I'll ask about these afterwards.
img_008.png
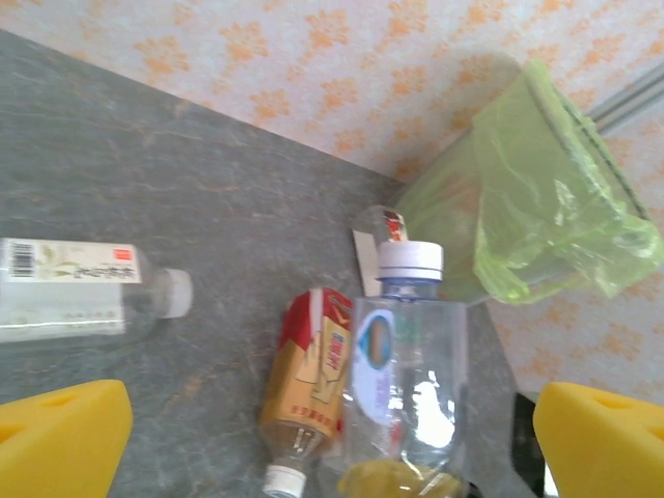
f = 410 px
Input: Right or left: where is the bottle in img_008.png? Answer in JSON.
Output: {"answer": "left"}
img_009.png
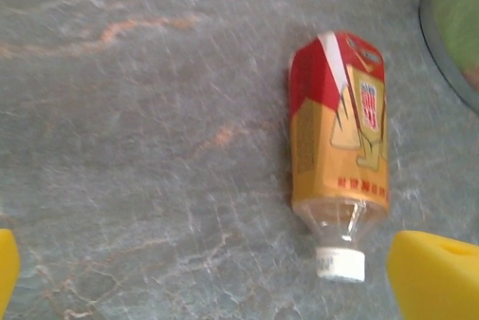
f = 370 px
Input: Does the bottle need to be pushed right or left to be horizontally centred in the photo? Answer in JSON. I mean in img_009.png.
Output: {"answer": "left"}
